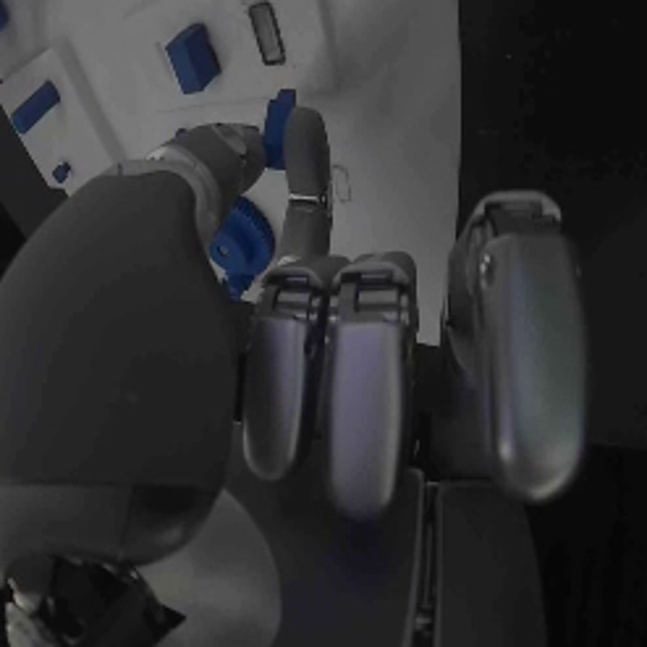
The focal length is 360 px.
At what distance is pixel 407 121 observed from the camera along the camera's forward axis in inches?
5.63

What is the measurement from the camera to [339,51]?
12.8 cm

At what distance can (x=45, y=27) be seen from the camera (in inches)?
5.88

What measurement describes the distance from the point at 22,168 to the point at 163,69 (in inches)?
13.16

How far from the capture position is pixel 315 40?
0.119 meters

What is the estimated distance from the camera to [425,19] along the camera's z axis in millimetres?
110

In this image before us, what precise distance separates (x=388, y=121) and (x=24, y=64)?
0.289 meters

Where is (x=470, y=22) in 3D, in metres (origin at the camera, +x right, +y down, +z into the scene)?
(0.060, -0.084, 0.107)

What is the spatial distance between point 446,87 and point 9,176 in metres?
0.543

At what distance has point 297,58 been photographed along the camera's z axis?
12.7cm

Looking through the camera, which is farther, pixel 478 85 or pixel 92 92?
pixel 92 92

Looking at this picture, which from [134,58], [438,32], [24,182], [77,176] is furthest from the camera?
[24,182]

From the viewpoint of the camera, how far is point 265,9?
0.113 meters

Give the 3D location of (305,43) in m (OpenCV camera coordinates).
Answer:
(-0.004, -0.088, 0.121)

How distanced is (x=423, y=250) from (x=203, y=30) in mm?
145

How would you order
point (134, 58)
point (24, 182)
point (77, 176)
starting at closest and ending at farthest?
1. point (134, 58)
2. point (77, 176)
3. point (24, 182)

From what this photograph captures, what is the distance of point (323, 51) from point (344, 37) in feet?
0.036

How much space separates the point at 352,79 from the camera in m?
0.136

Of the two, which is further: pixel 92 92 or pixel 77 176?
pixel 77 176

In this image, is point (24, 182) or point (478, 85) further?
point (24, 182)

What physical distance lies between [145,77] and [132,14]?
3.1cm

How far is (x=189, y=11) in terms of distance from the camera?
12.1 cm

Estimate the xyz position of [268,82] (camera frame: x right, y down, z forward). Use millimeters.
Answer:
(-22, -85, 139)
